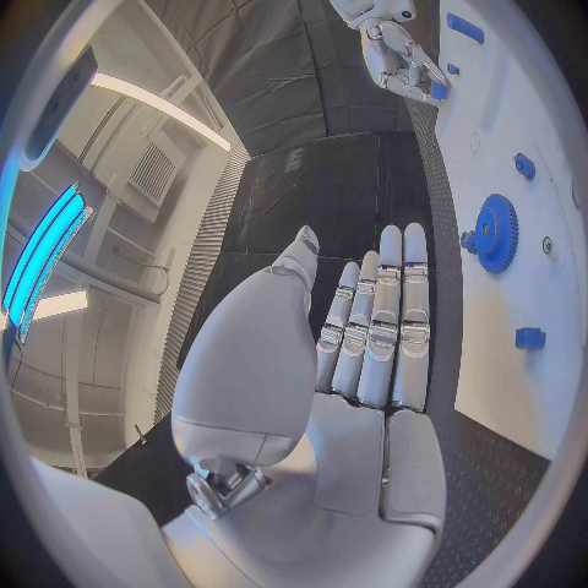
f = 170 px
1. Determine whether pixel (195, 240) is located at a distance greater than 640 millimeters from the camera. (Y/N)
Y
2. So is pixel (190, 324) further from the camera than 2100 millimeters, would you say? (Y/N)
N
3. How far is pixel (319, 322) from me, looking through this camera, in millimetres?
Close to 710 millimeters.
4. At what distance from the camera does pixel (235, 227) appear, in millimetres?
Roughly 1053 millimeters.
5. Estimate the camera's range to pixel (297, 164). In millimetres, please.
It's 979 millimeters away.
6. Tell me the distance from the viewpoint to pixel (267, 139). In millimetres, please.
Around 1072 millimeters.
